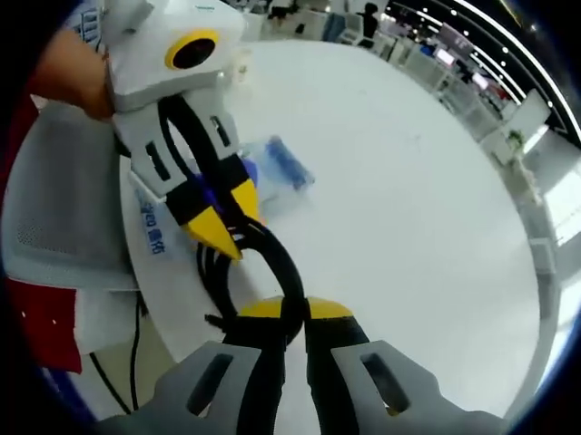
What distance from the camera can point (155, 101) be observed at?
3.10 inches

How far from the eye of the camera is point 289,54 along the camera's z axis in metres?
0.49

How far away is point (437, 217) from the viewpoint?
0.892 ft

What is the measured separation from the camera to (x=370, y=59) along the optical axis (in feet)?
2.22

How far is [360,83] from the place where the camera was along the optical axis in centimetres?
45.5

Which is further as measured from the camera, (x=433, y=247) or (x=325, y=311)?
(x=433, y=247)

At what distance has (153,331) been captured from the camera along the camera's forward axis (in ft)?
0.46

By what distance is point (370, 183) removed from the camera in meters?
0.27

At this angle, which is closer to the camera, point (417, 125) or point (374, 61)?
point (417, 125)

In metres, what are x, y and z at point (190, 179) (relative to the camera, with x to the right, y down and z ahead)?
(-0.064, -0.021, 0.105)

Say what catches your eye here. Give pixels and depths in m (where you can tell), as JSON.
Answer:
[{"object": "white counter", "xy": [399, 181], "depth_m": 0.288}, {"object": "black cable coil", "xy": [271, 258]}]

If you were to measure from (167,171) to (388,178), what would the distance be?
11.75 inches

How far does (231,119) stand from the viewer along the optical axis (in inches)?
4.93

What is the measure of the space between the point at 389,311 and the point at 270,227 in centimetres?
17.9

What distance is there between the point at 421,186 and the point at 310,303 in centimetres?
31.6

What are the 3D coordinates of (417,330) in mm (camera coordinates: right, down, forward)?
(163, 155, 182)

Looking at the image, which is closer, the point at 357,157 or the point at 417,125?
the point at 357,157

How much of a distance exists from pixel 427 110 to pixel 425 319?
2.254 feet
